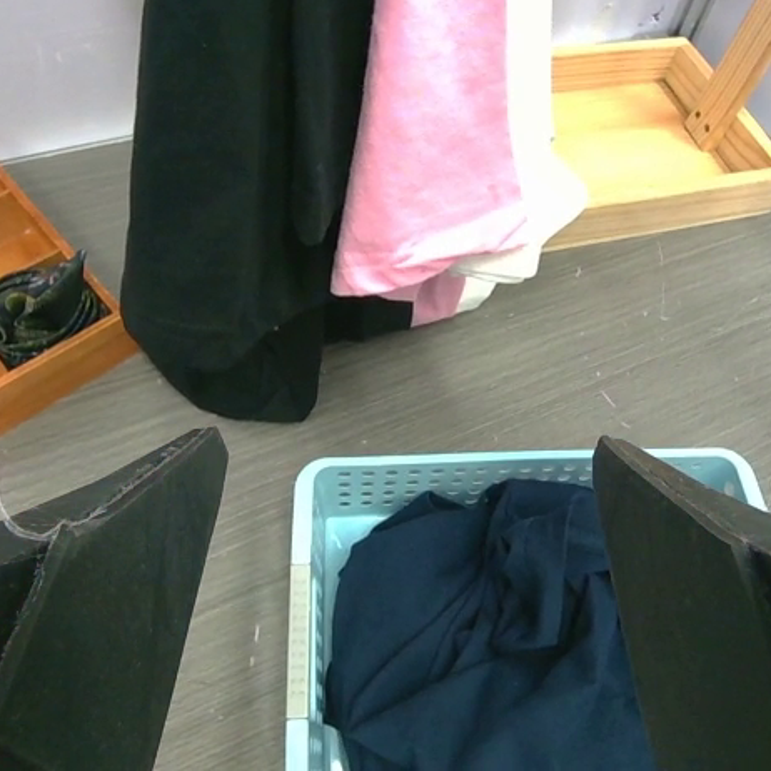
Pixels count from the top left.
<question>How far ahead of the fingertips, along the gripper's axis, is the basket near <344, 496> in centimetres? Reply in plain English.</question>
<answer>Roughly 13.3 centimetres ahead of the tips.</answer>
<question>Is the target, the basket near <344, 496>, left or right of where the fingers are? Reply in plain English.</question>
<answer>Confirmed: left.</answer>
